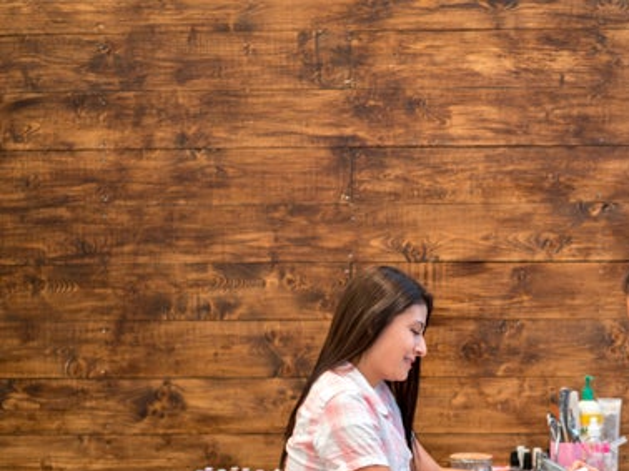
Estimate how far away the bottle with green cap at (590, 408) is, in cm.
276.4
